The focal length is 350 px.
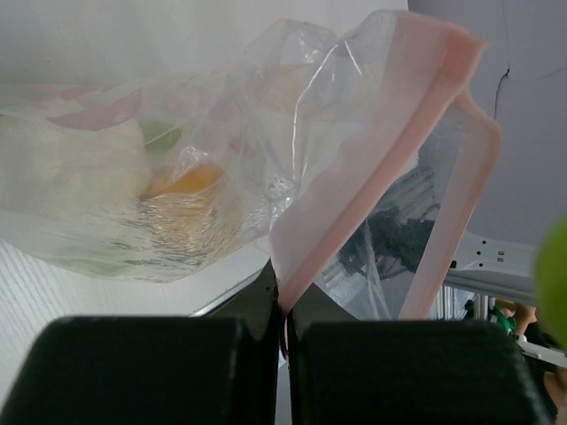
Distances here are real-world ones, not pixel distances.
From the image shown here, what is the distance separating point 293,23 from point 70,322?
476mm

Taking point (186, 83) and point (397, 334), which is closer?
point (397, 334)

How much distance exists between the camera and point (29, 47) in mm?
252

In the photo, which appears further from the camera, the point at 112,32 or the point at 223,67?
the point at 223,67

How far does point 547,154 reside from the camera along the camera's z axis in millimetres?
686

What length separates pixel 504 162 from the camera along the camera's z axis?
74.3 cm

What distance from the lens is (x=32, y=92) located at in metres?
0.256

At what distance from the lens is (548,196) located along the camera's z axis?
708mm

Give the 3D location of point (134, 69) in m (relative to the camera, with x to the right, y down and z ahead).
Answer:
(-0.133, -0.125, 0.307)

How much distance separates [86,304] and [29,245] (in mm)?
69

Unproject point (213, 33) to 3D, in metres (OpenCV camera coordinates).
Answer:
(-0.075, -0.185, 0.362)

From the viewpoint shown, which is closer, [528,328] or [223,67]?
[223,67]

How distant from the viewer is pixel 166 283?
35.3 centimetres

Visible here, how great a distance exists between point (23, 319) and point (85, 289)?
0.153 feet

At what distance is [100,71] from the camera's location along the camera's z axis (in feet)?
0.941

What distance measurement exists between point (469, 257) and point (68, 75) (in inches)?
21.32

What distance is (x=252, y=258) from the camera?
0.440 m
